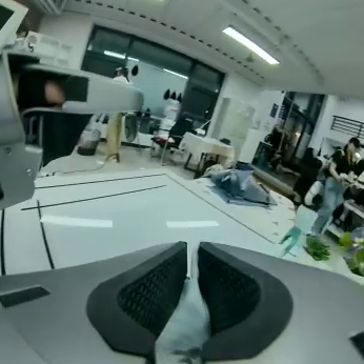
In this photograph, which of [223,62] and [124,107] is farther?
[223,62]

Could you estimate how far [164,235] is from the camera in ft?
1.10

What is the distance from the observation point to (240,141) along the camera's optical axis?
12.829ft

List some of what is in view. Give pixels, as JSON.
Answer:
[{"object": "pale fabric", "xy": [180, 323]}]

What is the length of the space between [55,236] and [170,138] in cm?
286.1

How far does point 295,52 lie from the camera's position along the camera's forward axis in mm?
1812

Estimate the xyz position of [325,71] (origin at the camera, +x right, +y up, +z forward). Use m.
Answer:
(2.752, 2.074, 1.920)

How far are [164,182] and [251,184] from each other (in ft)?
1.93

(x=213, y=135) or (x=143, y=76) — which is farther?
(x=213, y=135)

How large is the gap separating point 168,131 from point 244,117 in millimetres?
2003

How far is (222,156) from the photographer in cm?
278.4

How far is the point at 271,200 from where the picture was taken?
0.97 metres

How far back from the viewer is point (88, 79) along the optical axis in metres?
0.10

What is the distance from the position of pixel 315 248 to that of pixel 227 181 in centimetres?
69.2

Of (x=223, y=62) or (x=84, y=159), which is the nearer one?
(x=84, y=159)

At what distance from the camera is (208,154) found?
274.4 centimetres

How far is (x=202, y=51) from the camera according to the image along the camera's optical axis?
9.520 ft

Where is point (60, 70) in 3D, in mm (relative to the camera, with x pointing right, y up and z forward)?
(-93, 80, 86)
